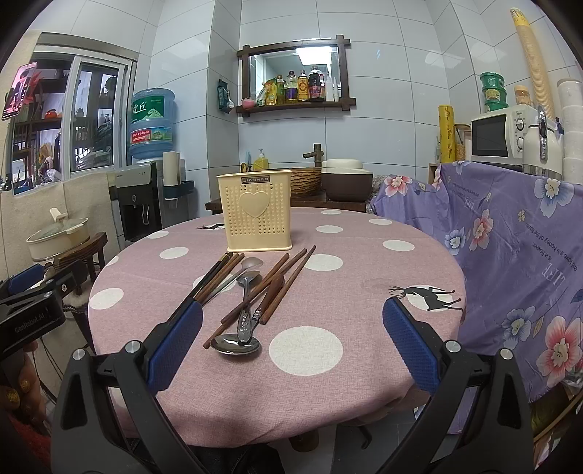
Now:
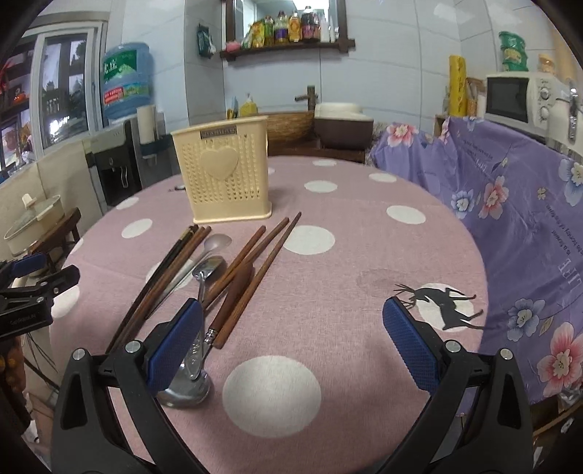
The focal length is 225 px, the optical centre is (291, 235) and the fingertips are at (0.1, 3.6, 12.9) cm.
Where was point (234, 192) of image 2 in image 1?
[264, 227]
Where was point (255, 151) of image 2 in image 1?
[282, 196]
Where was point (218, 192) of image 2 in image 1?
[251, 227]
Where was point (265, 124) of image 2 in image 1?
[289, 176]
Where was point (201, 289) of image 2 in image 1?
[246, 289]
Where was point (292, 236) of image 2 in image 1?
[310, 260]
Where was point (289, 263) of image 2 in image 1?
[310, 276]
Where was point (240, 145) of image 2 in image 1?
[271, 191]
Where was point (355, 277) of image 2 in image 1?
[359, 283]
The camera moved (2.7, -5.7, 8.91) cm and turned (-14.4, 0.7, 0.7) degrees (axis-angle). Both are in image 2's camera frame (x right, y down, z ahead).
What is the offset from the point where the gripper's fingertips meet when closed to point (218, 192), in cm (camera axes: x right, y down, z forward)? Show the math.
Match in image 1: (251, 227)
Lens distortion: too large to triangulate
Depth by eye ≈ 32.6 cm
Right of the camera ≈ -11.2 cm
Down from the camera ≈ -6.6 cm
Offset = (right, down, depth) - fingertips = (-11.2, -6.6, 32.6) - (0.1, 3.6, 12.9) = (-11.3, -10.2, 19.7) cm
Between the fingers? no
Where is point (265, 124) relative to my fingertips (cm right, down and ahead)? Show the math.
Match in image 1: (289, 176)
Lens distortion: too large to triangulate
Depth by eye ≈ 27.8 cm
Right of the camera ≈ -3.7 cm
Down from the camera ≈ -15.0 cm
Offset = (right, down, depth) - fingertips = (-3.7, -15.0, 27.8) - (0.1, 3.6, 12.9) = (-3.8, -18.6, 14.9) cm
Between the fingers? no
